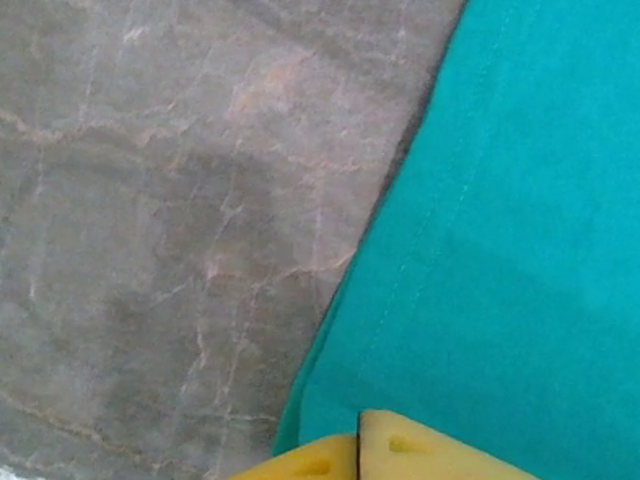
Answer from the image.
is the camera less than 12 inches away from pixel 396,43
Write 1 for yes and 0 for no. 1
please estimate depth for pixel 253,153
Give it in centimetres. 15.8 centimetres.
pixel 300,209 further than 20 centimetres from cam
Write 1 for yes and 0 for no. 0
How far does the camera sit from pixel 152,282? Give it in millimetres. 156 millimetres.
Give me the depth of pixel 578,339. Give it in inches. 6.8 inches.
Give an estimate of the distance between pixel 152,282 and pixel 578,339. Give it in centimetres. 11.3 centimetres.
